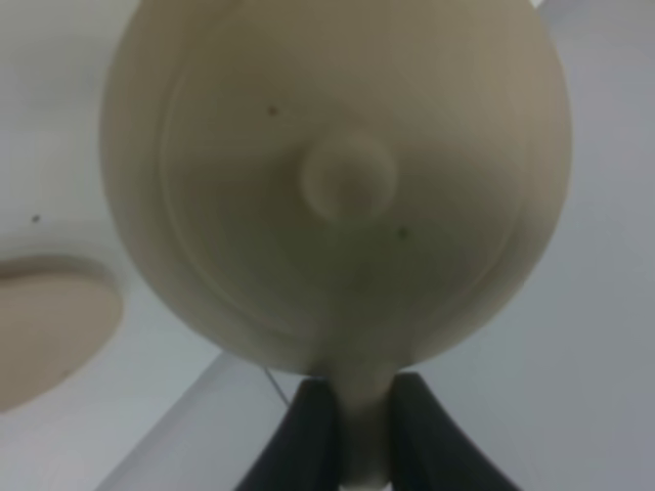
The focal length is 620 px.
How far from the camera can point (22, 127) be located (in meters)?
0.194

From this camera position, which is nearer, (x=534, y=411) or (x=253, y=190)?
(x=253, y=190)

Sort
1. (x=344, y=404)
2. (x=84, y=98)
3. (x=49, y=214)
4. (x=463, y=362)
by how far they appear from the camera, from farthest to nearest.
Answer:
1. (x=463, y=362)
2. (x=49, y=214)
3. (x=84, y=98)
4. (x=344, y=404)

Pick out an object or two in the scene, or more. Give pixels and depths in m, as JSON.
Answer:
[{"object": "brown teapot", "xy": [337, 184], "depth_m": 0.127}]

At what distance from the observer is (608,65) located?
39.9 cm

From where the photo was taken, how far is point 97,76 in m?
0.196

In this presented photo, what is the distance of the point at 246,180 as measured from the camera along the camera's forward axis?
0.414 feet

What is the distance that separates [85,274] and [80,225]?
3.7 cm

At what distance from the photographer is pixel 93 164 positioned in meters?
0.226

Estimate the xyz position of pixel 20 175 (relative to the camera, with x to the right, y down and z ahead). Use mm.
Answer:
(-103, -24, 209)

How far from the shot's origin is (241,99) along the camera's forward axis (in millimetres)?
123

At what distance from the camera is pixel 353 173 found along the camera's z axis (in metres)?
0.127

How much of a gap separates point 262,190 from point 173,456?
447 mm

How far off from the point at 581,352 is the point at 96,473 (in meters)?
0.393

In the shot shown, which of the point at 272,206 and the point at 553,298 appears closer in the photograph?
the point at 272,206

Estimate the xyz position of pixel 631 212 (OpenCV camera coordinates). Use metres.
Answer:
(0.190, -0.021, 0.395)

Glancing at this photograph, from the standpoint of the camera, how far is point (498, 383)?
43.5cm

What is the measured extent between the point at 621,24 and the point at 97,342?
366 mm
